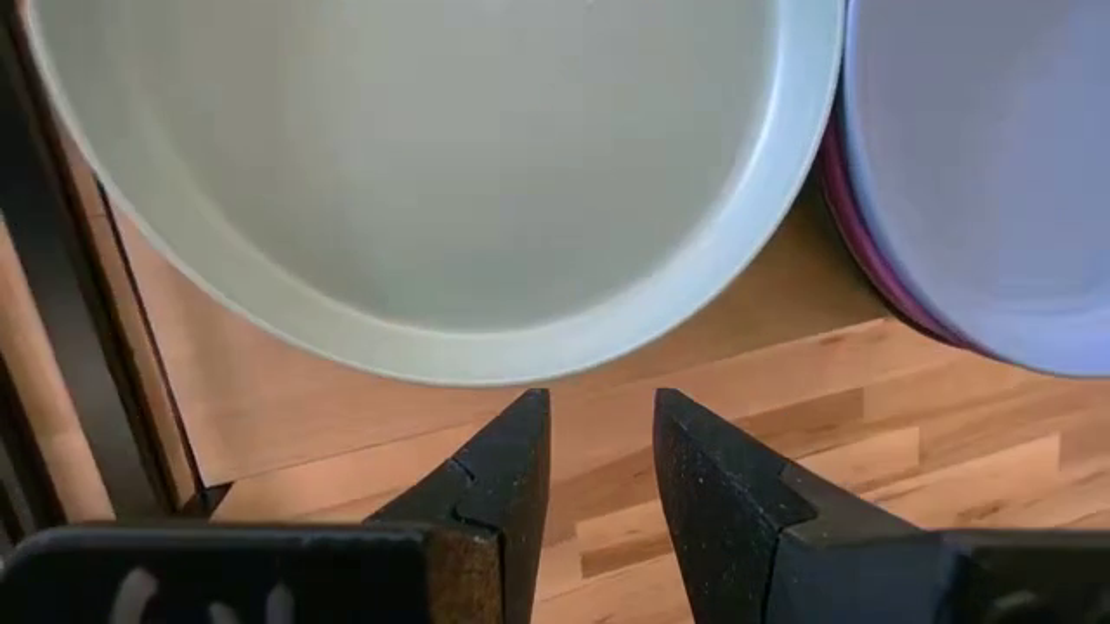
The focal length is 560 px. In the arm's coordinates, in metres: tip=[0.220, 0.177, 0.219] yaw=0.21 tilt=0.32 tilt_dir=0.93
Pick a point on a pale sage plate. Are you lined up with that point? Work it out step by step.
Pale sage plate: pixel (436, 158)
Where the gripper would land: (552, 361)
Error right in the picture ≈ -0.030 m
Error up in the picture ≈ 0.057 m
Picture right, in the arm's axes = (cos(yaw), sin(yaw)) = (cos(0.21), sin(0.21)) = (0.978, 0.208)
Picture up, in the arm's axes = (-sin(yaw), cos(yaw)) = (-0.208, 0.978)
Move = error right × picture right + error up × picture up = -0.030 × (0.978, 0.208) + 0.057 × (-0.208, 0.978) = (-0.041, 0.050) m
New position = tip + move = (0.220, 0.177) + (-0.041, 0.050) = (0.179, 0.227) m
Distance to move = √((-0.041)² + 0.050²) = 0.065 m
Lined up (within 0.02 m)? 0.065 ≥ 0.02, so no
